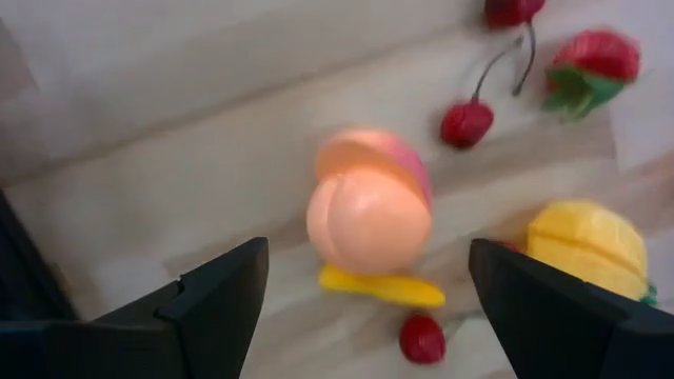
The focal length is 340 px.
Q1. How far must the jaws travel forward to reach the level of the yellow fruit located at x=588, y=243?
A1. Approximately 3.1 cm.

Q2. What's the horizontal offset of the yellow fruit located at x=588, y=243 from the tool tip in this view?
A2. 9.5 cm right or so.

Q3. Going by the picture from the wrist, should the gripper shift up or shift down to point at the strawberry located at x=592, y=65?
A3. I'd say up.

Q4. what sideways move puts the gripper in line with the strawberry located at x=592, y=65?
A4. Roughly 9.7 cm right for the strawberry located at x=592, y=65.

Q5. How far from the tips of my gripper is the peach-coloured fruit located at x=369, y=211?
A5. It's 2.0 cm.

Q6. From the fingertips, how far forward (along the gripper axis) is the strawberry located at x=592, y=65?
A6. Something like 5.7 cm.

